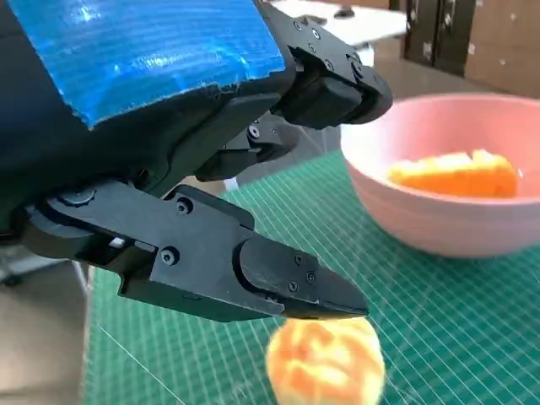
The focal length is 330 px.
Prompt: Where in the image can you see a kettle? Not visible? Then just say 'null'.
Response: null

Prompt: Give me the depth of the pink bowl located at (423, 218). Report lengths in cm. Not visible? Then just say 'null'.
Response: About 23.6 cm

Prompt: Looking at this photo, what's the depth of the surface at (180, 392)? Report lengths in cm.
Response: About 23.5 cm

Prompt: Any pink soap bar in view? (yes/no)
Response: No

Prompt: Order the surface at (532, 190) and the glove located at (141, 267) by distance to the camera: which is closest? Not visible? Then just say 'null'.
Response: null

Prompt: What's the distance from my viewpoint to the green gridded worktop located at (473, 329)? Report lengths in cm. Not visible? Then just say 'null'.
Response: About 23.6 cm

